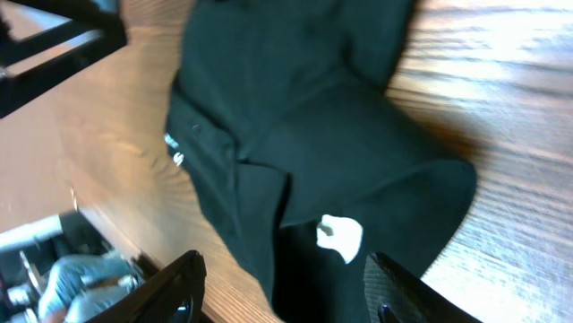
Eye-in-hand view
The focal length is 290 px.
[INFO] claw tip to the dark fabric at <299, 148> distance: 8 cm
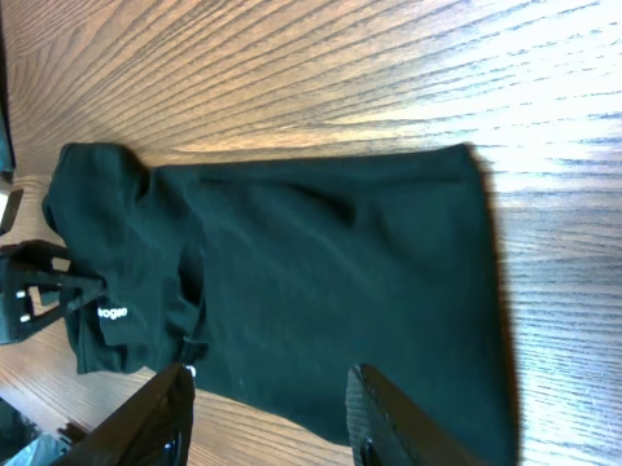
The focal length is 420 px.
[INFO] claw tip to the dark fabric at <311, 264> distance: 17 cm
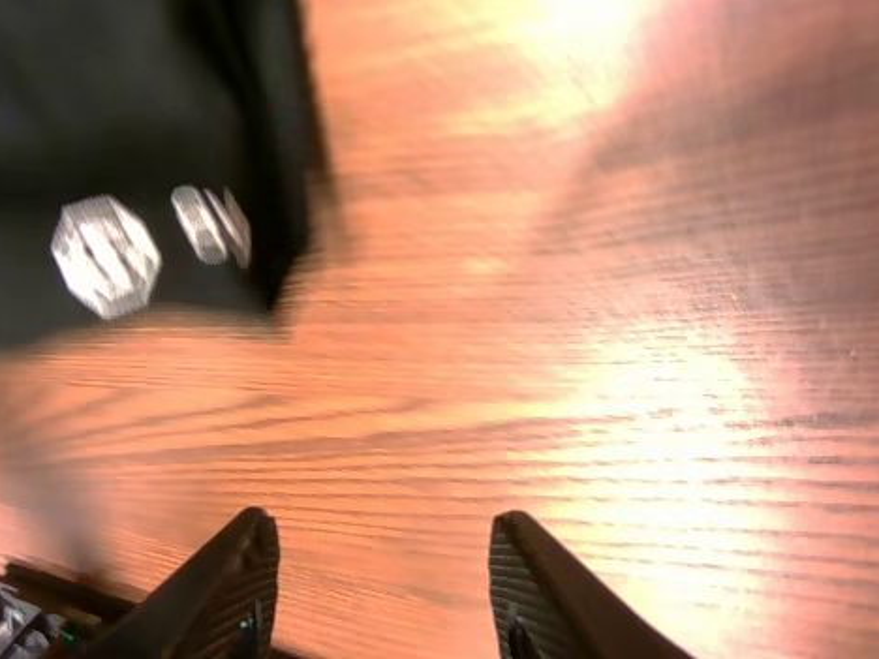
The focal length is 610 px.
[INFO] claw tip to the dark fabric at <62, 92> distance: 22 cm
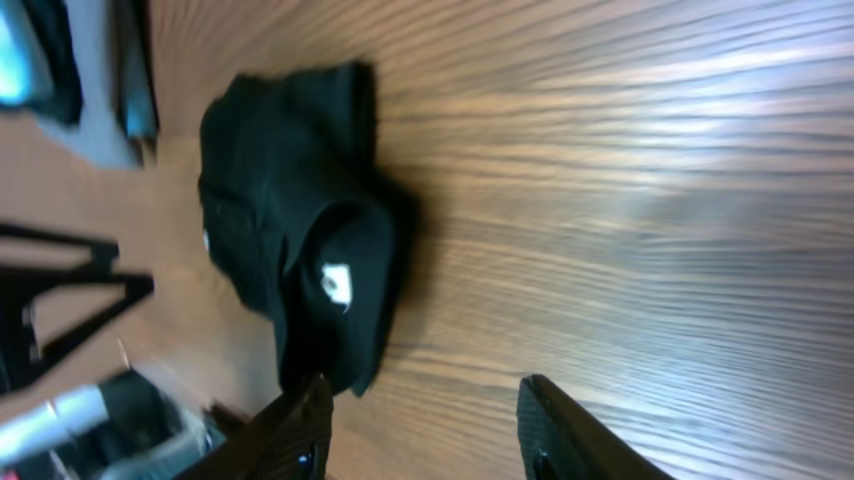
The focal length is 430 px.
[INFO] claw tip to the dark fabric at <303, 208> distance: 18 cm
